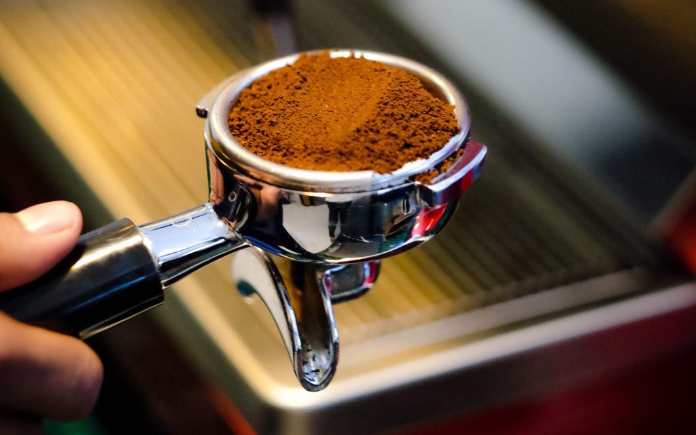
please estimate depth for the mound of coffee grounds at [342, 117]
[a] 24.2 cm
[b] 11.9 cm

[a]

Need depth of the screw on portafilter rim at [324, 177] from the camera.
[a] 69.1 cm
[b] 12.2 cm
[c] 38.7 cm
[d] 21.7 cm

[d]

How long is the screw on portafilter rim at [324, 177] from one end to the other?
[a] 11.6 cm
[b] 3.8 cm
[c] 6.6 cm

[c]

